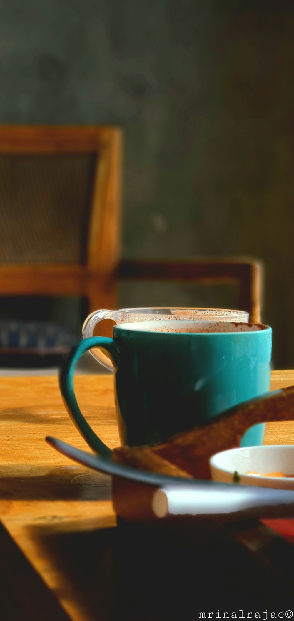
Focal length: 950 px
[request] width of the mug handle located at (x=70, y=389)? Reply in plain English.
[reply] roughly 1.3 inches
[request] What is the depth value of the mug handle located at (x=70, y=389)? Reply in plain English.
[reply] Somewhere near 21.2 inches.
[request] How far is it from the mug handle located at (x=70, y=389) over to the glass cup located at (x=155, y=317)? Reply in plain English.
[reply] 4.6 inches
[request] What is the longest dimension of the mug handle located at (x=70, y=389)? Reply in plain English.
[reply] Looks like 2.5 inches.
[request] wondering how long the glass cup is
Reply in plain English.
[reply] Approximately 4.3 inches.
[request] Which of the teal ceramic mug and the glass cup is the camera farther from? Reply in plain English.
[reply] I'd go with the glass cup.
[request] What's the biggest dimension of the teal ceramic mug? Reply in plain English.
[reply] About 4.8 inches.
